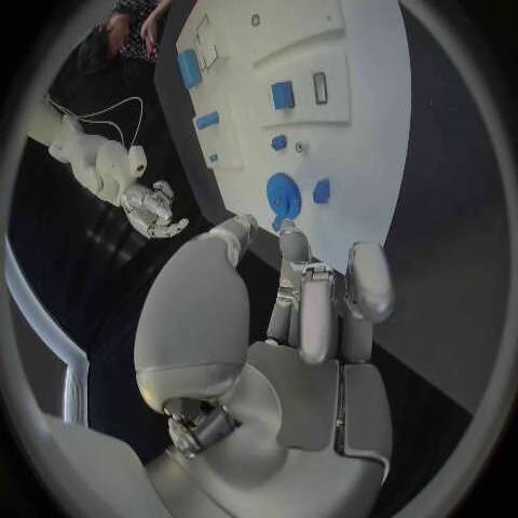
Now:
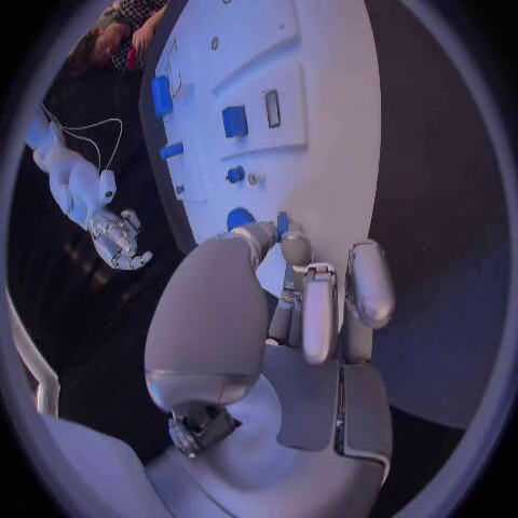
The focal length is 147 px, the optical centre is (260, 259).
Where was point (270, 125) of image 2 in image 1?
[317, 102]
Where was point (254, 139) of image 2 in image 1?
[300, 113]
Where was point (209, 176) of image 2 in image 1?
[248, 144]
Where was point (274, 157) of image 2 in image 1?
[319, 129]
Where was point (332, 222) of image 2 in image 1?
[369, 190]
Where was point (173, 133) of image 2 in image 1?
[202, 104]
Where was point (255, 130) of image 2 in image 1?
[301, 104]
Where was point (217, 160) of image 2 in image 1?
[258, 129]
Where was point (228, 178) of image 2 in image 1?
[272, 146]
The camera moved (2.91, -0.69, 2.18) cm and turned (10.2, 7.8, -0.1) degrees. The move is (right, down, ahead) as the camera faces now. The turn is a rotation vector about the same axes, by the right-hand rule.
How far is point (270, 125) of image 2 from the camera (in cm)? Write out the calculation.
Match in image 1: (317, 102)
Lens distortion: too large to triangulate
Depth ≈ 10.1 cm
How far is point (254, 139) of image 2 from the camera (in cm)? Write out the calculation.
Match in image 1: (300, 113)
Lens distortion: too large to triangulate
Depth ≈ 11.8 cm
